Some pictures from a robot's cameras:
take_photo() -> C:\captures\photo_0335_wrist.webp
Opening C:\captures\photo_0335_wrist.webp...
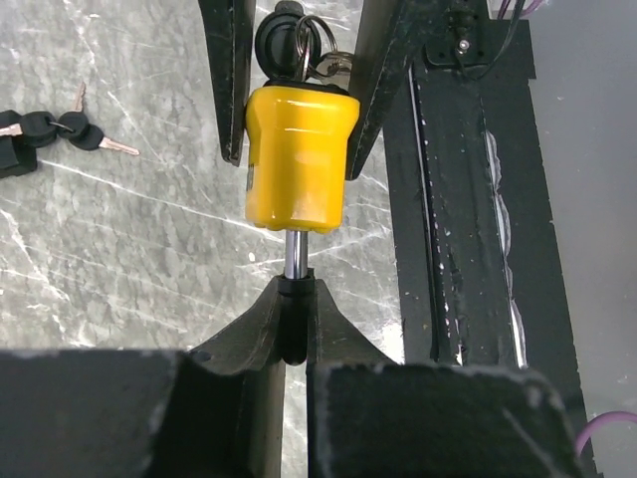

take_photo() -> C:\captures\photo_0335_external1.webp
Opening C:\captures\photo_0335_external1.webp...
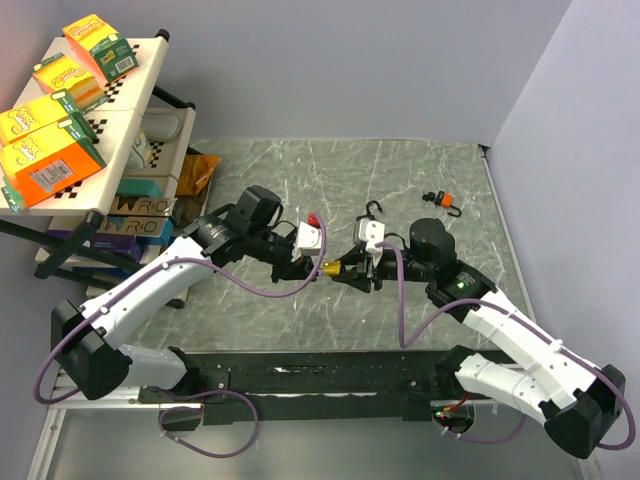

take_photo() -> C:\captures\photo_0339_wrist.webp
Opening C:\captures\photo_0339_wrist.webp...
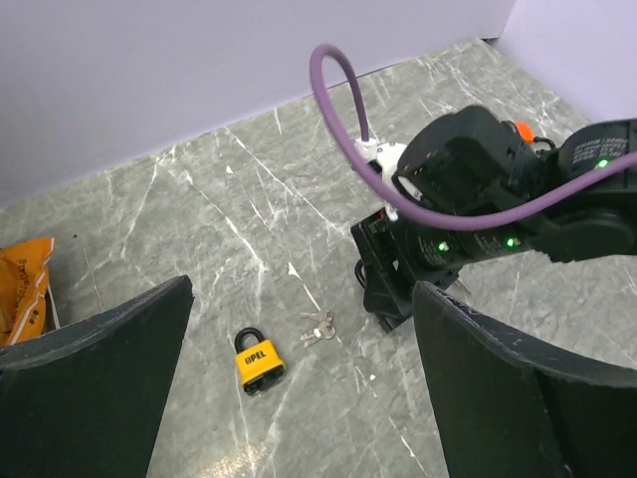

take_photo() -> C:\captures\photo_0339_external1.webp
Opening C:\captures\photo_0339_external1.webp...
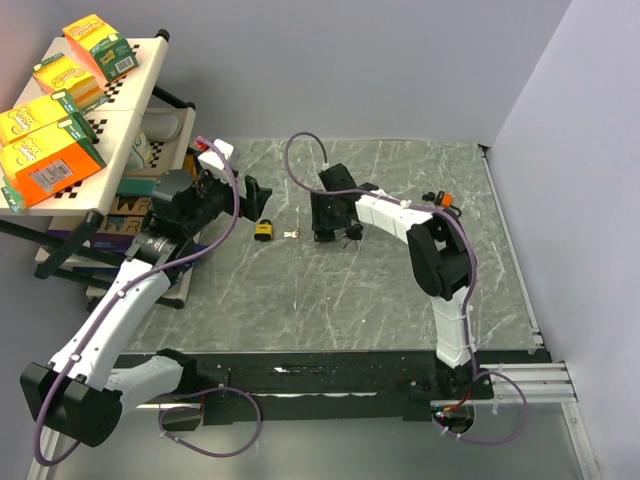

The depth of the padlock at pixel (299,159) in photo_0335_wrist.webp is 9.8 centimetres.
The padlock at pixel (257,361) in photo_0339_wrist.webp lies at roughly 41.3 centimetres from the camera.
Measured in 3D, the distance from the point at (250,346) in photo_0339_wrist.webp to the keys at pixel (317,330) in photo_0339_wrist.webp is 7.9 centimetres.
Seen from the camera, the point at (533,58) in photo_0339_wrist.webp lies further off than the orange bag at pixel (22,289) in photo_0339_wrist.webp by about 36.1 centimetres.
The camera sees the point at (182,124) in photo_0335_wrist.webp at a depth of 37.4 centimetres.
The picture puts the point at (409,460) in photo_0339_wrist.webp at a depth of 39.4 centimetres.
